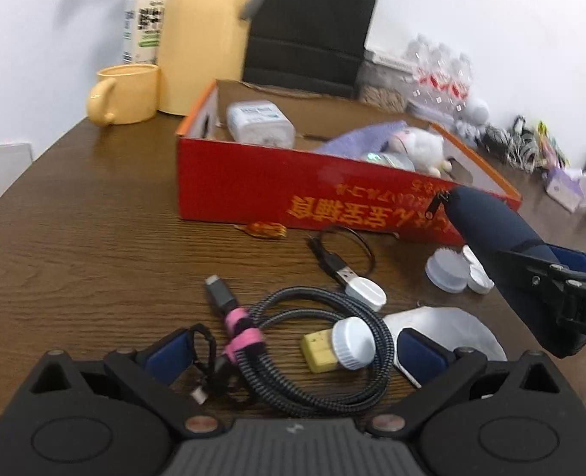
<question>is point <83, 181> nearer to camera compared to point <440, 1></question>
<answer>Yep</answer>
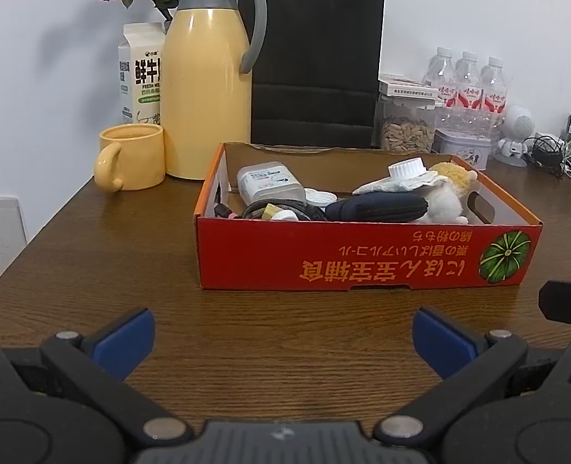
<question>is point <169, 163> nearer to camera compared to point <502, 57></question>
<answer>Yep</answer>
